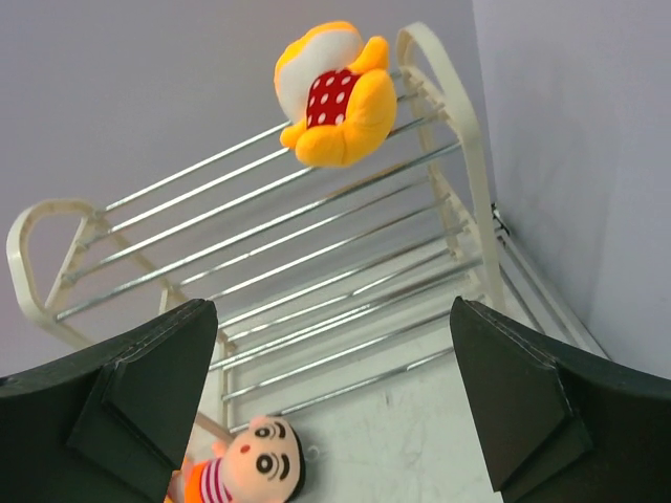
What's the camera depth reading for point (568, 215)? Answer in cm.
52.4 cm.
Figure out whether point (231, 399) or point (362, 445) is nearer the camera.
Point (362, 445).
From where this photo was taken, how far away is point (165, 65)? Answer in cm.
51.3 cm.
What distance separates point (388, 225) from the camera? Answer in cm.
75.7 cm.
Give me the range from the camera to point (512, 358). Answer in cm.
9.7 cm.
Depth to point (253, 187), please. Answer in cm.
65.1 cm.
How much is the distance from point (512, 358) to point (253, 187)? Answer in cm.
59.2 cm.
